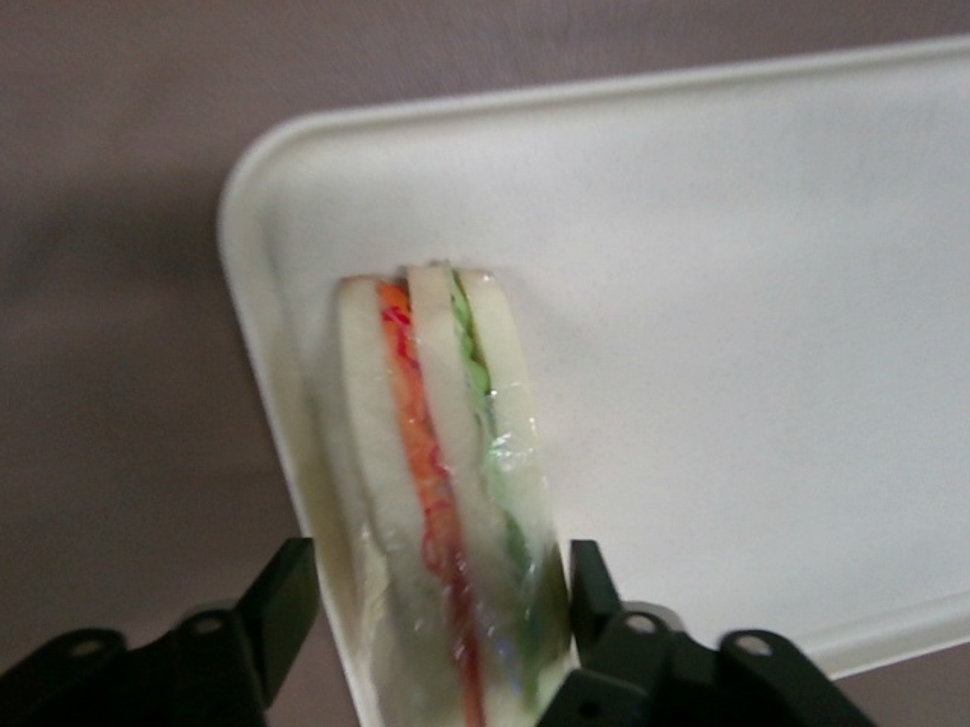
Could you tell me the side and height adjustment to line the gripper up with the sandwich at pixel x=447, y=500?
right by 2 mm; up by 25 mm
